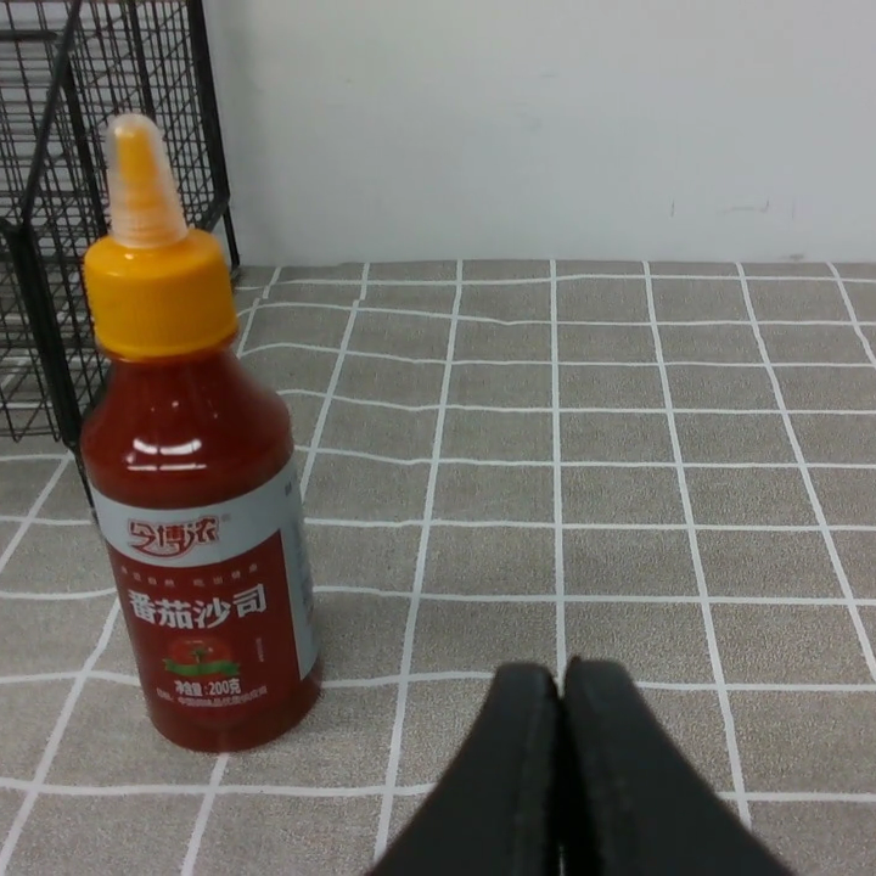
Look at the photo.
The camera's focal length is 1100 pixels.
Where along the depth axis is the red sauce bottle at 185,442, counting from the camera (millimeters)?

270

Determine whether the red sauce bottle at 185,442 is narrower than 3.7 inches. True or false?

true

